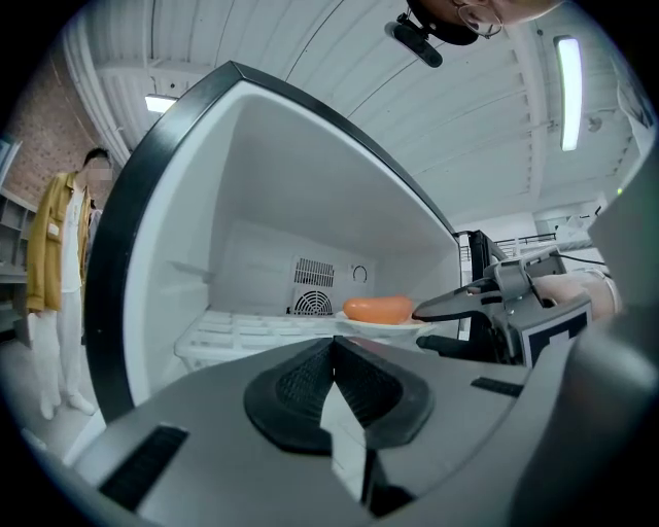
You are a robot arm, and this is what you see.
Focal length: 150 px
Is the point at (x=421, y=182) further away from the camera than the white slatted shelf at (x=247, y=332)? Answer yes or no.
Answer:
yes
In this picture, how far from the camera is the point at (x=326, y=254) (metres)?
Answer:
around 0.316 metres
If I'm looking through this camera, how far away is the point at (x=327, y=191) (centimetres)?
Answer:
around 15.2 centimetres
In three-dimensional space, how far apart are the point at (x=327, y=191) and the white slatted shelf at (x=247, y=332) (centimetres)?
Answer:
around 15.4 centimetres
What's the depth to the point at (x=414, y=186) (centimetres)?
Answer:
around 15.2 centimetres
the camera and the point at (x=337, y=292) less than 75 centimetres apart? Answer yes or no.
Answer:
yes
